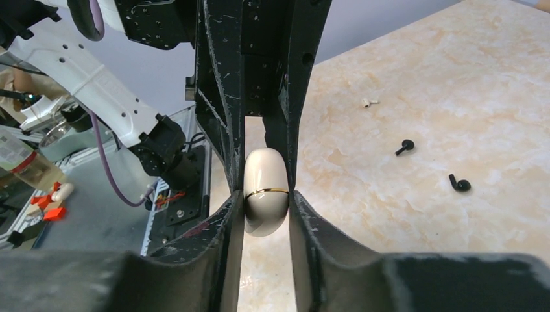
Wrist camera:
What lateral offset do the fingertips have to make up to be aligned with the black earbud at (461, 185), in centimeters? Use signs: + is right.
+24.1
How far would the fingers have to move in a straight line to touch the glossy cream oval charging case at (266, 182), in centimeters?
1.4
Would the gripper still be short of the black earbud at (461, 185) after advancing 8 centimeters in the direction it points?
Yep.
